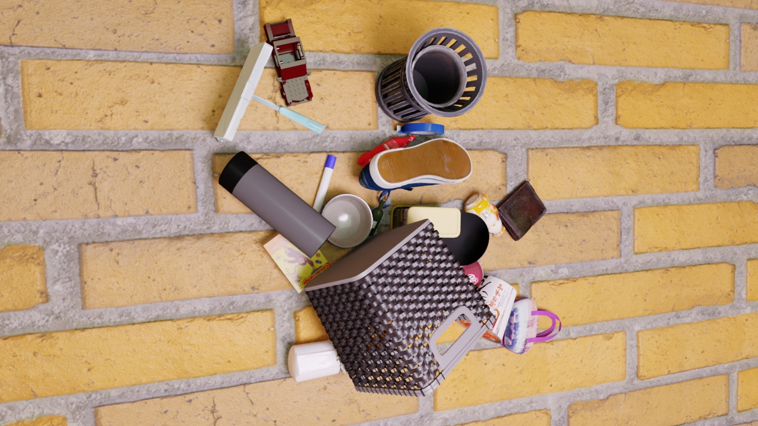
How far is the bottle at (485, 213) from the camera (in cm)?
127.4
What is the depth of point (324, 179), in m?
1.163
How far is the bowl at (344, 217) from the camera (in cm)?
117.0
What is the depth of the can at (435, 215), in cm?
120.5
